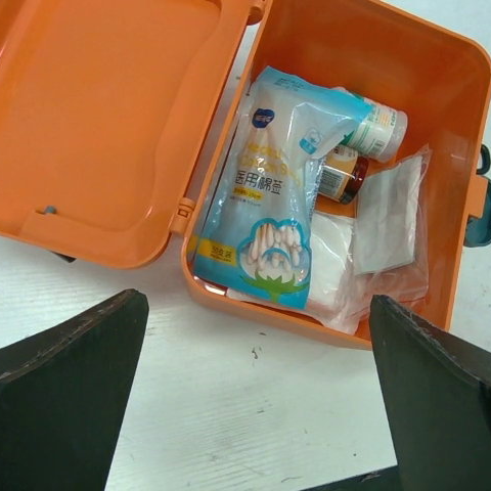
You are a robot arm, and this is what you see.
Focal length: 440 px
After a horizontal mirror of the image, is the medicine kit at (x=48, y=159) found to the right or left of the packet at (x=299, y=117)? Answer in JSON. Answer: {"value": "right"}
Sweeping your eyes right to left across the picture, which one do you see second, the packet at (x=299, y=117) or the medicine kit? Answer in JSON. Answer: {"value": "the medicine kit"}
